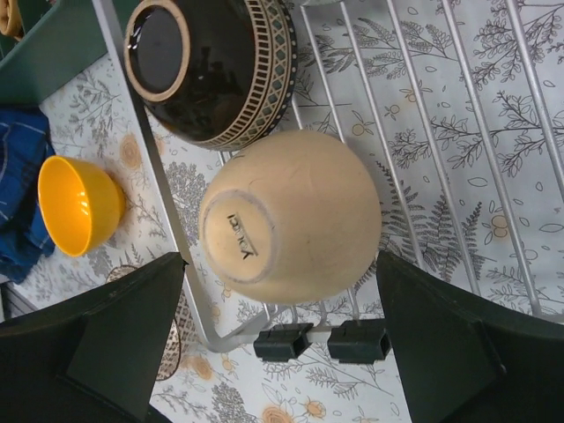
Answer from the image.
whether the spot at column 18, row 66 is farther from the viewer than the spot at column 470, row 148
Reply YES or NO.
YES.
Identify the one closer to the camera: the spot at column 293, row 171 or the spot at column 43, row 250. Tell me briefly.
Closer: the spot at column 293, row 171
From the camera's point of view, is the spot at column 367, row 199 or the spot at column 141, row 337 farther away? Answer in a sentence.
The spot at column 367, row 199 lies farther out.
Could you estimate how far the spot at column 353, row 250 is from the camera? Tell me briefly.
17.0 centimetres.
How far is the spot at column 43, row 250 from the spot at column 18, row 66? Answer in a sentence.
That's roughly 23.5 centimetres.
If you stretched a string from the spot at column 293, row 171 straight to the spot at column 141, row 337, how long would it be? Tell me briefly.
Close to 9.5 centimetres.
